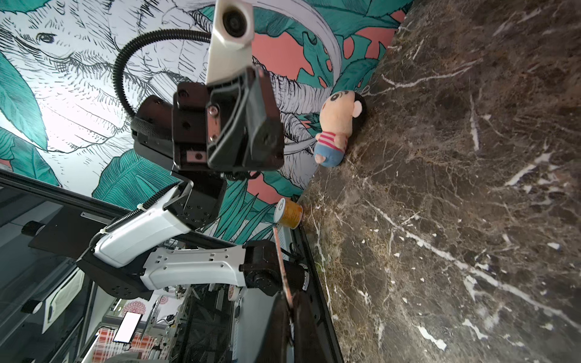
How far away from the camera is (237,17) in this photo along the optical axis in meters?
0.184

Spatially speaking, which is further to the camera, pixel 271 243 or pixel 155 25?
pixel 155 25

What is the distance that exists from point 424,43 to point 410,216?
0.334 m

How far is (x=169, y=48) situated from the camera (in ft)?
1.638

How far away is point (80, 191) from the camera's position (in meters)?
0.630

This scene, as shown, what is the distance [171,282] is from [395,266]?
0.398m

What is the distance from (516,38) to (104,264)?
2.193ft

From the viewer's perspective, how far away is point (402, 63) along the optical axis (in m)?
0.440

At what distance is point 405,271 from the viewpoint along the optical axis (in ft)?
0.890

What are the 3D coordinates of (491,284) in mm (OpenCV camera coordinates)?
(193, 85, 193)

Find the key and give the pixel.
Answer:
(281, 264)

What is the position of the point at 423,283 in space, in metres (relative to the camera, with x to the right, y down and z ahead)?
(0.164, 0.108, 0.246)

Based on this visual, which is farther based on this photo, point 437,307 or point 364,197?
point 364,197

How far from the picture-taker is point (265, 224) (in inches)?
30.62

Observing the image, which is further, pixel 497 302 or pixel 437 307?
pixel 437 307

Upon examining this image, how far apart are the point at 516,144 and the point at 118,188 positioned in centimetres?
88.6

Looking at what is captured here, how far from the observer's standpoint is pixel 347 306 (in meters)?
0.336

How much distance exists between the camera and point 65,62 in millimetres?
482
